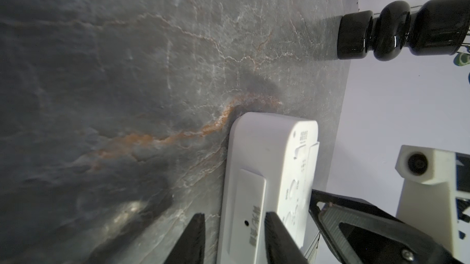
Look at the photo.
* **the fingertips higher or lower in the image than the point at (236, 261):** higher
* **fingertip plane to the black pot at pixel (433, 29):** 0.271m
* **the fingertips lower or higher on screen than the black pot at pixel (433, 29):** lower
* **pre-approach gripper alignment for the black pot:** right by 0.345m; up by 0.090m
